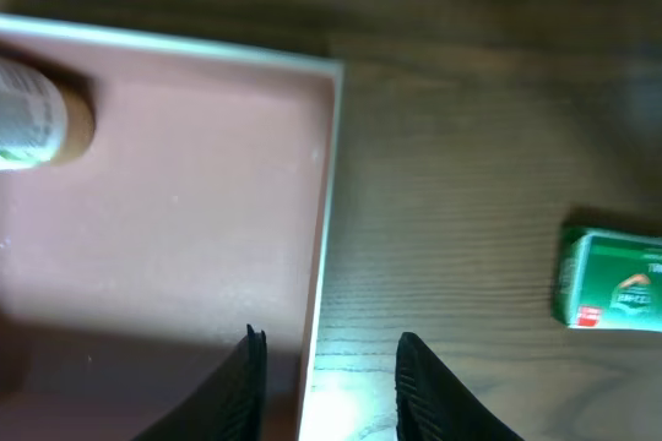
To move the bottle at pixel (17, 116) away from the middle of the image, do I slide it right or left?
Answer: left
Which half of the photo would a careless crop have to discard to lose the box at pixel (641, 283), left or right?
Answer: right
